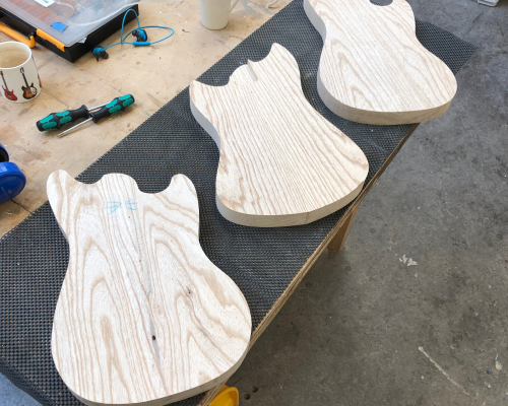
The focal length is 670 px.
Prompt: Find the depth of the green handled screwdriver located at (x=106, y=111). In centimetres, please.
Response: The z-distance from the camera to the green handled screwdriver located at (x=106, y=111) is 137.6cm.

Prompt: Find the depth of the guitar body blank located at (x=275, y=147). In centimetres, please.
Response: The z-distance from the camera to the guitar body blank located at (x=275, y=147) is 124.0cm.

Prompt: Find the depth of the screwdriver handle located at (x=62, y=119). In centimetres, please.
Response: The z-distance from the camera to the screwdriver handle located at (x=62, y=119) is 134.8cm.

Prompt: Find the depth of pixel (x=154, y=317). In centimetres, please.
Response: The z-distance from the camera to pixel (x=154, y=317) is 106.7cm.

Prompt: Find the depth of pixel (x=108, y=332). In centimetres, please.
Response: The z-distance from the camera to pixel (x=108, y=332) is 105.1cm.

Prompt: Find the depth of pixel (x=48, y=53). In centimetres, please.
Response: The z-distance from the camera to pixel (x=48, y=53) is 149.0cm.

